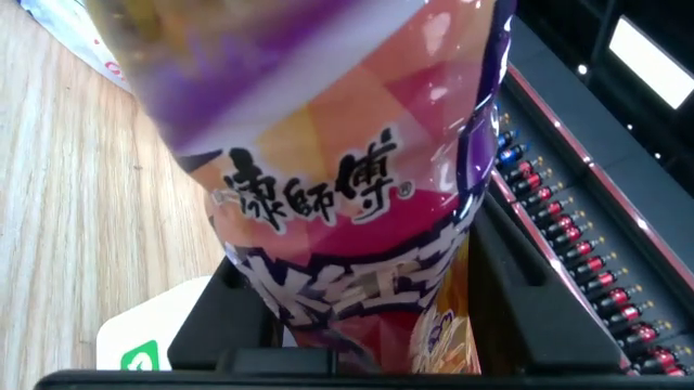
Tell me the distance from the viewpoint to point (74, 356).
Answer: about 14.0 centimeters
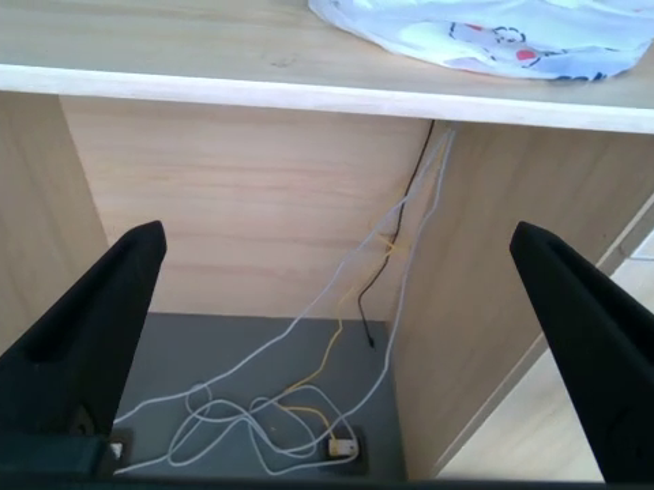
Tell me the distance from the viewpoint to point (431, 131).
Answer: about 93.0 centimeters
